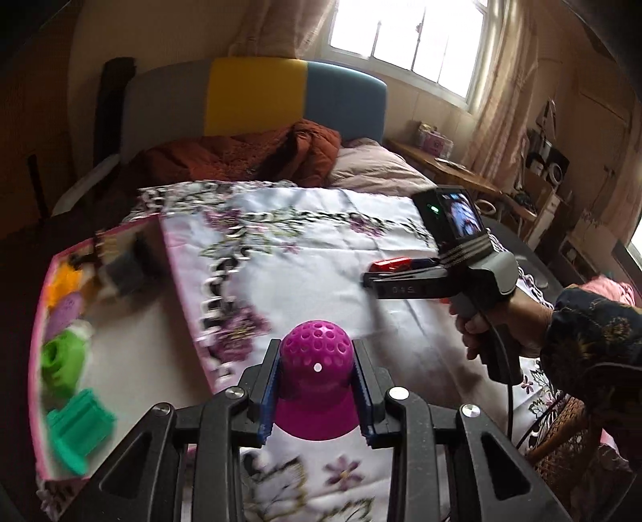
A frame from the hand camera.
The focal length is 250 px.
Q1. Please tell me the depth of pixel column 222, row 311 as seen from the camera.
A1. 22.3 centimetres

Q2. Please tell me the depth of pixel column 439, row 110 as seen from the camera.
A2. 110.6 centimetres

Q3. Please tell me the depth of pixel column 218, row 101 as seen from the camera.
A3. 66.1 centimetres

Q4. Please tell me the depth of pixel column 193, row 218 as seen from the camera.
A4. 32.4 centimetres

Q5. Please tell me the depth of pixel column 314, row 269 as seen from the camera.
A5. 29.0 centimetres

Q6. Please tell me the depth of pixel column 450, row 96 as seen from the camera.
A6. 107.3 centimetres

